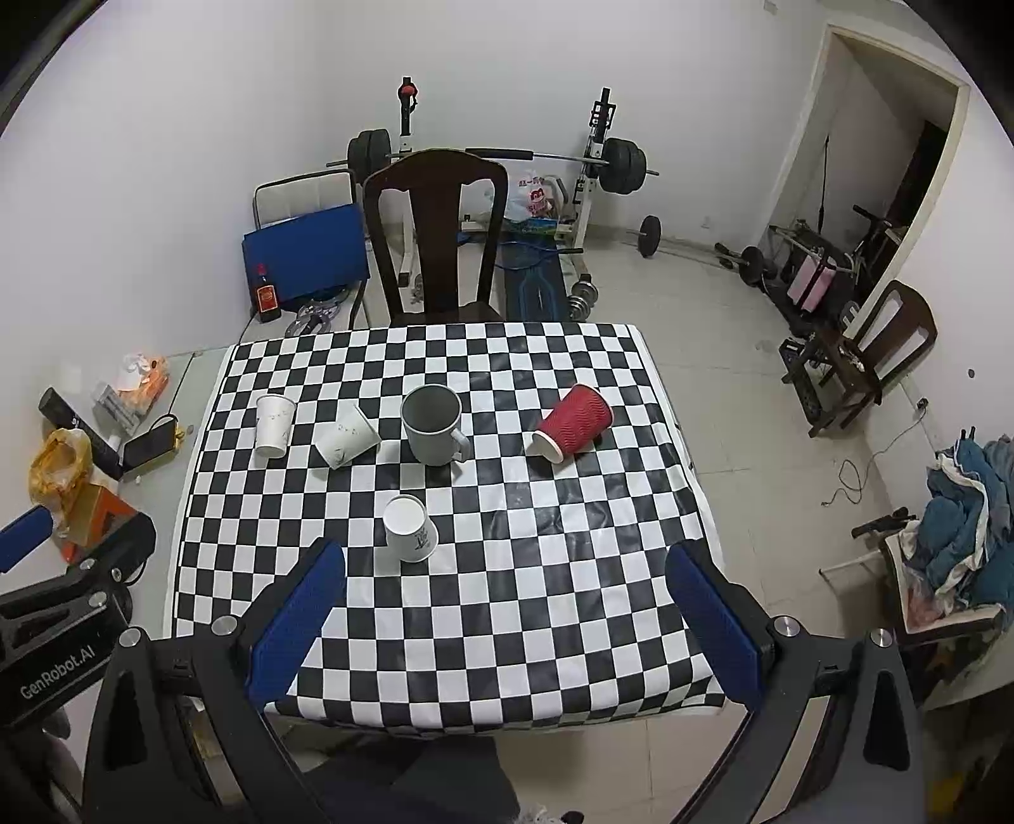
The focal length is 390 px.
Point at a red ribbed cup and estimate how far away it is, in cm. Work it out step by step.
Position in the image: (572, 422)
Opposite edges: (544, 453), (601, 396)
Size in pixels = sqrt((601 - 544)**2 + (453 - 396)**2) = 81 px
Physical size ~ 11.6 cm
Depth = focal length * physical size / size in pixels = 390 * 11.6 / 81 = 55.9 cm
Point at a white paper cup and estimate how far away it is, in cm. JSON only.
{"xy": [273, 425], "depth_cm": 51.0}
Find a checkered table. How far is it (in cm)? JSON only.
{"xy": [507, 634], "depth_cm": 43.2}
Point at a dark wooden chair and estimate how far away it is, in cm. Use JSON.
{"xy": [435, 241], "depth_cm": 100.7}
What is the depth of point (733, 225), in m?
2.130
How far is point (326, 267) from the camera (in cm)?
112.2
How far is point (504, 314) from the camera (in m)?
1.653
